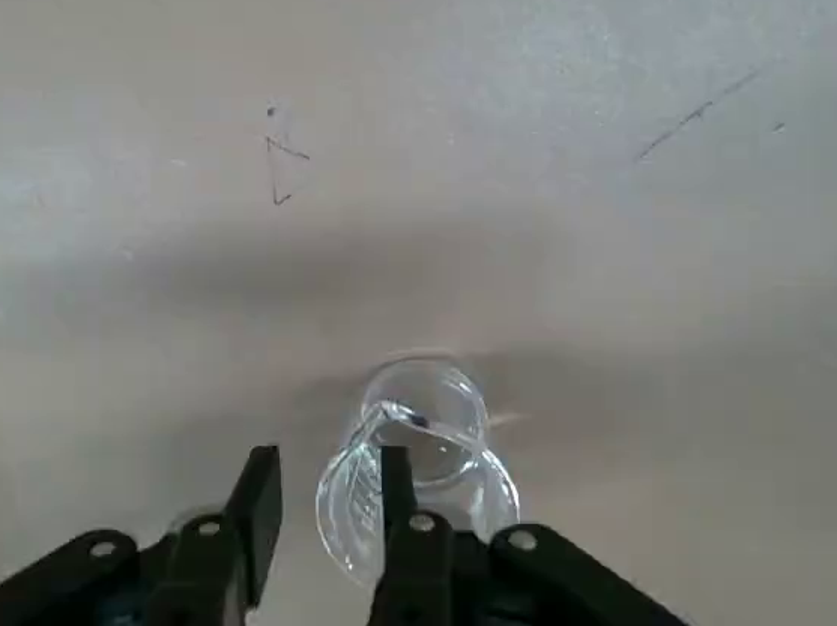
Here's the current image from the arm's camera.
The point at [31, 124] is zero centimetres above the tabletop.
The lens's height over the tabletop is nineteen centimetres.
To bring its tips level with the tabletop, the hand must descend five centimetres.
